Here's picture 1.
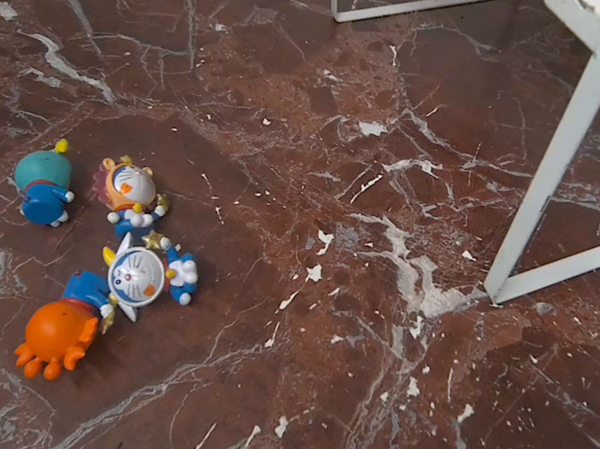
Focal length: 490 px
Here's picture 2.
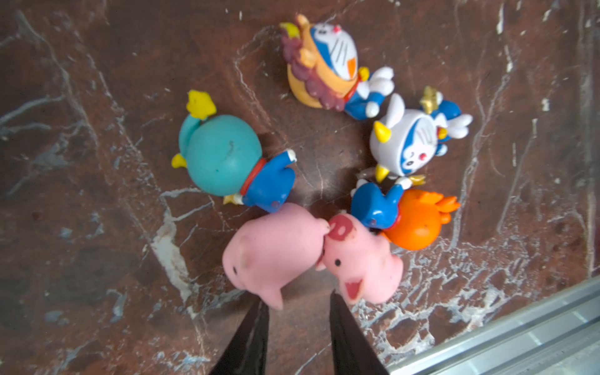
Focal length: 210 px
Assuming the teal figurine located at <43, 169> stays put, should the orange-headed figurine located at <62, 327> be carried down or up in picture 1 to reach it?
up
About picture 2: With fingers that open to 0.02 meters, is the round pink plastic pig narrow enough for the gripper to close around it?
nope
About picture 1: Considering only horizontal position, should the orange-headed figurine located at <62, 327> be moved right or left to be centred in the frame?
right
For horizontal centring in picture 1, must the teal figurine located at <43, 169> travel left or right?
right
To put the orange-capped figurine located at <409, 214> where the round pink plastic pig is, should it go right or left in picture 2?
left
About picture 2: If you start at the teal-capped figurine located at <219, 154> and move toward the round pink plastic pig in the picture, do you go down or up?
down
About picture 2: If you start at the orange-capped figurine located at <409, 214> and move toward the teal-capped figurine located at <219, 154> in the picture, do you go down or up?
up
